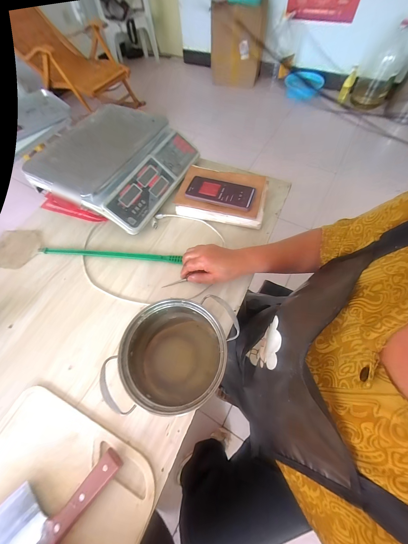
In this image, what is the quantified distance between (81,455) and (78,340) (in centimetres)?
18.0

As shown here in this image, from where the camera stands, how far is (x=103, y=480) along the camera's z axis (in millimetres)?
294

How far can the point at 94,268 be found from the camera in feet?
1.55

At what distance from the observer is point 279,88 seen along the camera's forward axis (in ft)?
7.01

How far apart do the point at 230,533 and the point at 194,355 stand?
42.8cm

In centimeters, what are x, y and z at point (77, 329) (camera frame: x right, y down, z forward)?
(-25.2, 11.4, 42.0)

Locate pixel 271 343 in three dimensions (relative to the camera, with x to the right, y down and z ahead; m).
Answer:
(0.104, 0.110, 0.327)

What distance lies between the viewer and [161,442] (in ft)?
1.07

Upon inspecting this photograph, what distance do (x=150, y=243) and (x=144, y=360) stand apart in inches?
10.60

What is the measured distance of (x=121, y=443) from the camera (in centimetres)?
32.4

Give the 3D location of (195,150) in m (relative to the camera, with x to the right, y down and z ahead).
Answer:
(-0.024, -0.337, 0.588)

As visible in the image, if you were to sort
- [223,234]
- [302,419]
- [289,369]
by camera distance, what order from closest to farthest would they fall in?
[302,419] → [289,369] → [223,234]

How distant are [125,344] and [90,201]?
0.32m

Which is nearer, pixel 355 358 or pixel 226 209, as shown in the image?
pixel 355 358

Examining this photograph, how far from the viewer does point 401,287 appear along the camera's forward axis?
0.621ft

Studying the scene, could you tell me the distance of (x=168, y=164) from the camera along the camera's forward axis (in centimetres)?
55.4

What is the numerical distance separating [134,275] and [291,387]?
352 mm

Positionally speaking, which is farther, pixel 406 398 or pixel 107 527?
pixel 107 527

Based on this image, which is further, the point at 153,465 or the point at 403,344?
the point at 153,465

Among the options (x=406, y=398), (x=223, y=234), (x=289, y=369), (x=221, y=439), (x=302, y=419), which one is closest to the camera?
(x=406, y=398)

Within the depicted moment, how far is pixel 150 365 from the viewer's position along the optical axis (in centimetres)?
35.6

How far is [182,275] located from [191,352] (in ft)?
0.48

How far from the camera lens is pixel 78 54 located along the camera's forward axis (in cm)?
145.6
